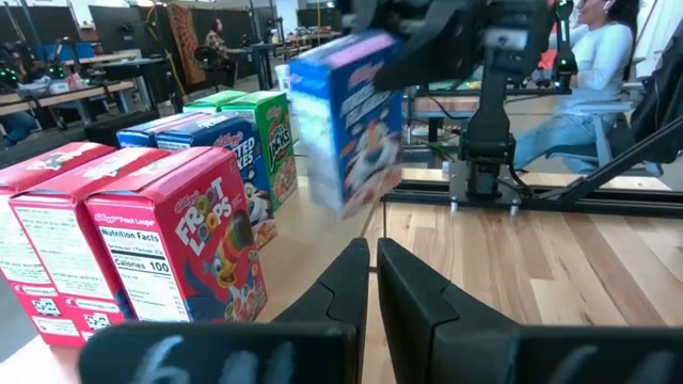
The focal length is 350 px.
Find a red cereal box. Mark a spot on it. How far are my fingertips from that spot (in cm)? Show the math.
Where the fingertips would meet: pixel (375, 256), depth: about 11.0 cm
Red cereal box: pixel (169, 213), depth: about 16.3 cm
Forward = object depth - fingertip depth = 16.3 - 11.0 = 5.3 cm
Right of the fingertips: about -9.3 cm
Down from the fingertips: about -1.0 cm
Distance = sqrt(forward^2 + right^2 + down^2) = sqrt(5.3^2 + (-9.3)^2 + (-1.0)^2) = 10.8 cm
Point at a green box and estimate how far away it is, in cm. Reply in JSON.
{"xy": [261, 107], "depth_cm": 36.3}
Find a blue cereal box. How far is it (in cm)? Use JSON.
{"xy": [221, 131], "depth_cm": 26.6}
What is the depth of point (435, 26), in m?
0.240
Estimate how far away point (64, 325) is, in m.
0.221
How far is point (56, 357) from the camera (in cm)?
22.8
